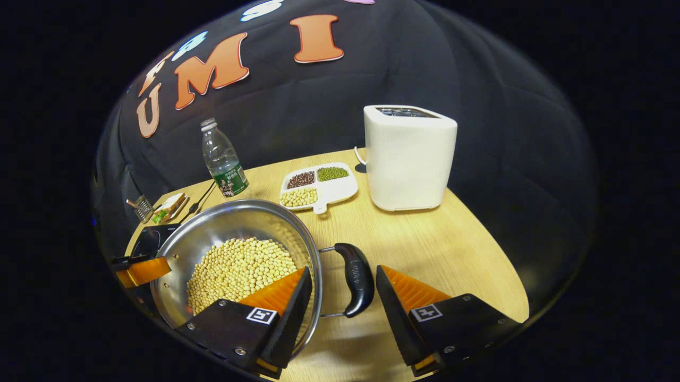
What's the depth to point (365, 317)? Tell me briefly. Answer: About 12.6 centimetres from the camera.
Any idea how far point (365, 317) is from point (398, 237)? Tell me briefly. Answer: roughly 12.5 centimetres
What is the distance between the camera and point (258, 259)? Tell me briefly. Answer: Roughly 18.6 centimetres from the viewpoint.
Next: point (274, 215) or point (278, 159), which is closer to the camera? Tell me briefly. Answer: That's point (274, 215).
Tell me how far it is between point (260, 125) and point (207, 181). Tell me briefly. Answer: approx 32.3 centimetres
